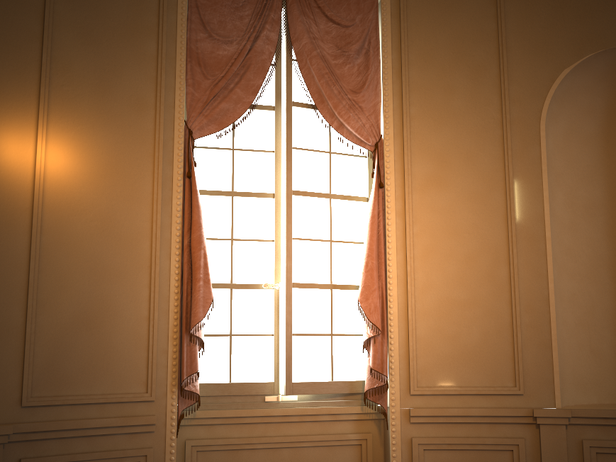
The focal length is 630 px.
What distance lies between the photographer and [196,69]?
13.5 ft

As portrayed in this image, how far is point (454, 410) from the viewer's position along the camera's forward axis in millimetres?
3812

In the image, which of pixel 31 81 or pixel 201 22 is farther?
pixel 201 22

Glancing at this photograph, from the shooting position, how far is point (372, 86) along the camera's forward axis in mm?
4314

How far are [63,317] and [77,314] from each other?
75 mm

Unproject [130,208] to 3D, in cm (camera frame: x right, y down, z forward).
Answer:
(-105, -13, 378)

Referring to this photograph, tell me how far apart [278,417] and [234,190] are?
60.0 inches

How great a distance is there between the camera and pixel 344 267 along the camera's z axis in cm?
426

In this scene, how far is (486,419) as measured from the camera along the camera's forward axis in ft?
12.4

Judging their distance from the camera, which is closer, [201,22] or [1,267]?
[1,267]

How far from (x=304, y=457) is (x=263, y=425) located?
34 centimetres

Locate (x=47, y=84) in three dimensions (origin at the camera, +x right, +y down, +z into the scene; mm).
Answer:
(-1464, -819, 3649)

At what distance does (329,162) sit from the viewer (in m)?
4.36

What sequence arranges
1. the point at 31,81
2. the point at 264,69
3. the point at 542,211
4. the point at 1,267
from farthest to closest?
the point at 264,69
the point at 542,211
the point at 31,81
the point at 1,267

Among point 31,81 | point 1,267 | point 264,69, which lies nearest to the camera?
point 1,267

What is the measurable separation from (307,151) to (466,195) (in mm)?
1109

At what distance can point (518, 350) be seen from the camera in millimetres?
3831

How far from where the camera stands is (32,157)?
3.55 metres

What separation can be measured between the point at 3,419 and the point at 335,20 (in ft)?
10.4

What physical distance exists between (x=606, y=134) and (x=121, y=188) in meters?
3.24

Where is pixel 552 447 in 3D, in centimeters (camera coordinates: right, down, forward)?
(146, 130, 365)

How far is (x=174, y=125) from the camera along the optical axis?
3.99m

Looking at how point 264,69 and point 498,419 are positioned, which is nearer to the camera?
point 498,419
